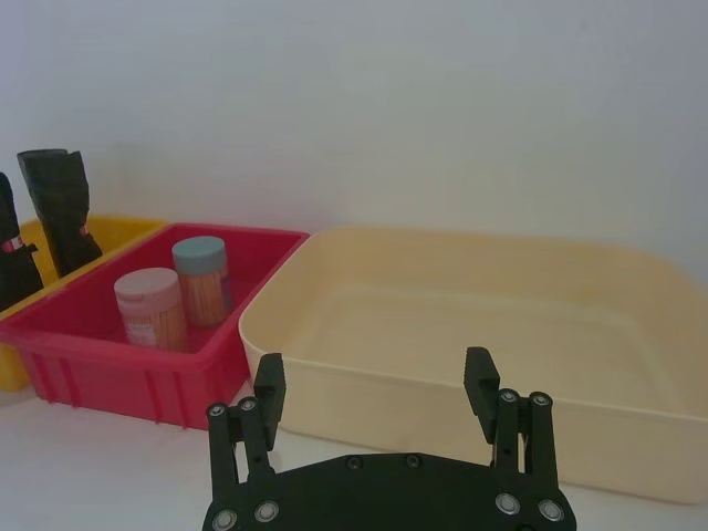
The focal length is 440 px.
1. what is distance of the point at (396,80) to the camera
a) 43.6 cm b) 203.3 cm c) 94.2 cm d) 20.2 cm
a
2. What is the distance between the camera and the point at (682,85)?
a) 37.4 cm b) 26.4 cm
a
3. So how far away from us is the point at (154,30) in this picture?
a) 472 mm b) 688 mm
a
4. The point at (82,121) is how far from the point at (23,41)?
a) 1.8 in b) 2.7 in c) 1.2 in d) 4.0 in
d
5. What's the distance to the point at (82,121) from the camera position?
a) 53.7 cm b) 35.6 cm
a
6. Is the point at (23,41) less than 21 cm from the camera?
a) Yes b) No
b
